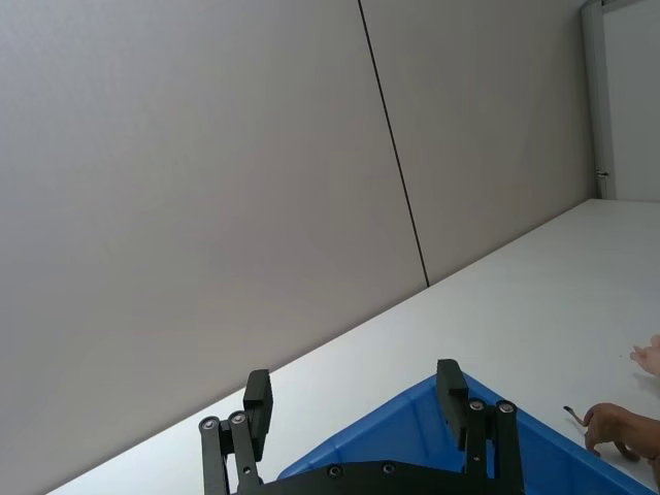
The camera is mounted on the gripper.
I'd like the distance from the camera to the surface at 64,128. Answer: 16.2 inches
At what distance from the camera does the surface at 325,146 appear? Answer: 21.4 inches
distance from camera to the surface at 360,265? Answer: 23.4 inches
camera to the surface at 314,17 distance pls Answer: 20.1 inches
